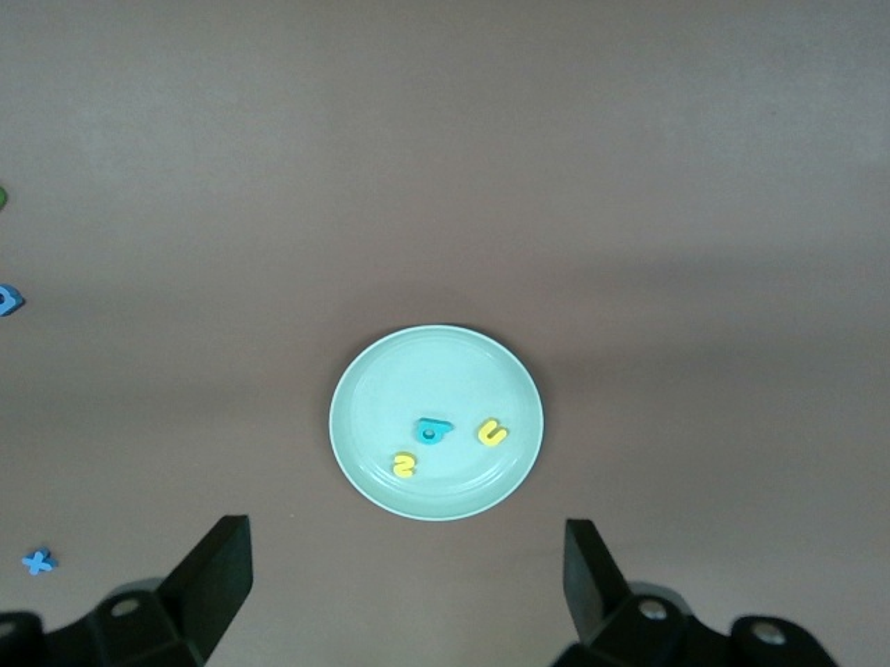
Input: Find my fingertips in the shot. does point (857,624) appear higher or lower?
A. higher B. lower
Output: B.
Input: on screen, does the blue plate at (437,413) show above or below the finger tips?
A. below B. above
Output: B.
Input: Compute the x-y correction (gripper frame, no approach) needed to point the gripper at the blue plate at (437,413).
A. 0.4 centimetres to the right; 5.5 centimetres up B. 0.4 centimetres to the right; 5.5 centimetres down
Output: B.
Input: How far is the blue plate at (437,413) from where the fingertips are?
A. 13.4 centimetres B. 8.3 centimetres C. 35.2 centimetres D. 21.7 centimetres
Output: C.
